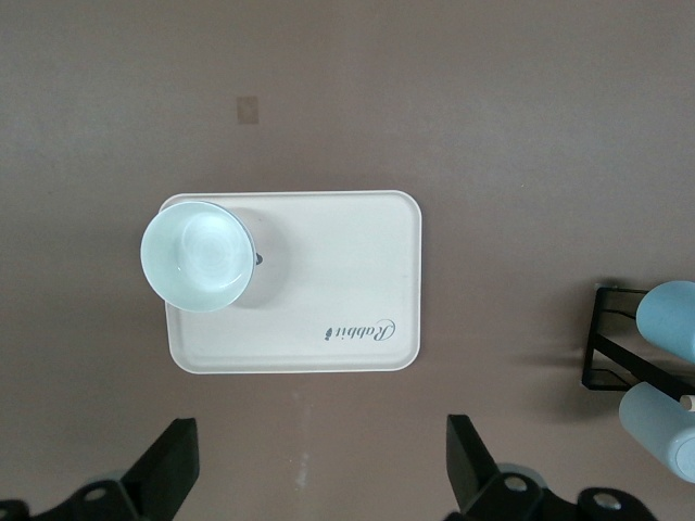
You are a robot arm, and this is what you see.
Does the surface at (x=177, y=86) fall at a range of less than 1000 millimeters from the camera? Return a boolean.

true

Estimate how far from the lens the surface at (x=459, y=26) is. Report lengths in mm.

459 millimeters

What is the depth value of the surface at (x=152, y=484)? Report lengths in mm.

116 millimeters

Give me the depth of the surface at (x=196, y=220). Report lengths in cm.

46.5 centimeters

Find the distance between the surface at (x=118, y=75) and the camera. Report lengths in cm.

46.5 centimeters

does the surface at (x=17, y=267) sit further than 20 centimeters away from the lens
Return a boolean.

true

